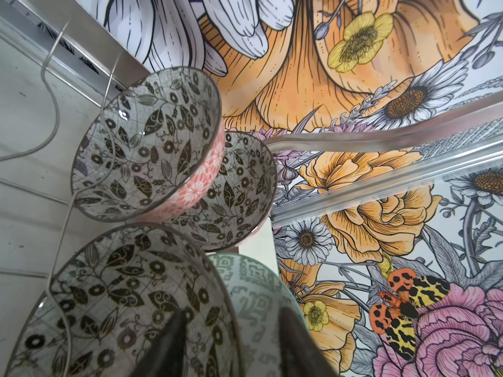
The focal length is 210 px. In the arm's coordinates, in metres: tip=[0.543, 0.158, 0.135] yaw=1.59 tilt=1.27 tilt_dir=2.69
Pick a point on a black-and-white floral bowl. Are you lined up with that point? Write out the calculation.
Black-and-white floral bowl: pixel (120, 293)
Where the gripper would land if it went straight down: (127, 326)
Offset right in the picture ≈ -0.009 m
Offset up in the picture ≈ 0.017 m
Picture right, in the arm's axes = (cos(yaw), sin(yaw)) = (cos(1.59), sin(1.59)) = (-0.019, 1.000)
Picture up, in the arm's axes = (-sin(yaw), cos(yaw)) = (-1.000, -0.019)
Move = offset right × picture right + offset up × picture up = -0.009 × (-0.019, 1.000) + 0.017 × (-1.000, -0.019) = (-0.017, -0.009) m
Goal = tip + move = (0.543, 0.158) + (-0.017, -0.009) = (0.526, 0.149) m
Length of the move = √((-0.017)² + (-0.009)²) = 0.019 m
Lined up (within 0.02 m)? 0.019 < 0.02, so yes
